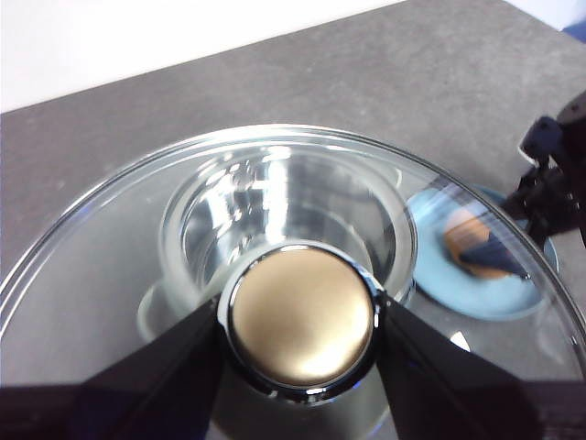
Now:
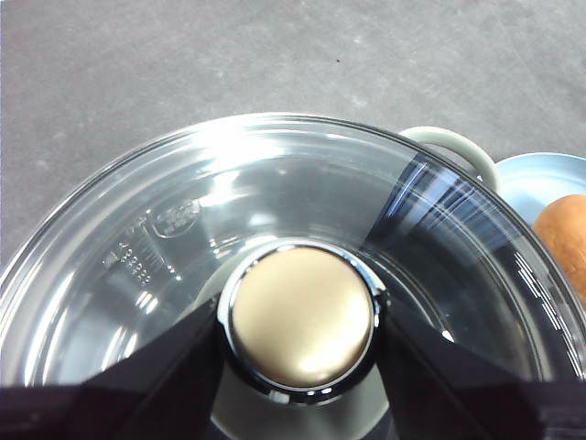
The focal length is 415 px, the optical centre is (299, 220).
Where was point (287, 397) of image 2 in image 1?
moved
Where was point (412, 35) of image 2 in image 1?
[399, 112]
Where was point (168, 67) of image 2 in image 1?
[244, 118]
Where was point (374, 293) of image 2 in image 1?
on the gripper
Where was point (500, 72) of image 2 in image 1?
[453, 139]
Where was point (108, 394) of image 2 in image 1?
on the gripper
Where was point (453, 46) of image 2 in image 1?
[425, 121]
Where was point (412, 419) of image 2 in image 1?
on the gripper
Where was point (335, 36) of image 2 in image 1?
[349, 109]
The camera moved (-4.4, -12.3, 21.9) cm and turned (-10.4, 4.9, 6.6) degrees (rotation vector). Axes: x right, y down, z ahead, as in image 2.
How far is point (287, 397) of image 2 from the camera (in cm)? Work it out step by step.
In image 1: it moved, so can't triangulate
Estimated depth: about 9.7 cm
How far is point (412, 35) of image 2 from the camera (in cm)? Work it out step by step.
In image 1: (399, 112)
Lens distortion: small
Without the rotation = (399, 112) rotated by (10.4, -4.9, -6.6) degrees = (350, 20)
Parallax in x = 350 - 412 = -62 px
Pixels from centre = 350 - 299 = 51 px
Depth = (focal length * move right - pixels from centre * move ahead) / parallax = (415 * (-4.4) - 51 * 21.9) / (-62) = (-1826 - 1116.9) / (-62) = -2942.9 / (-62) = 47.5 cm
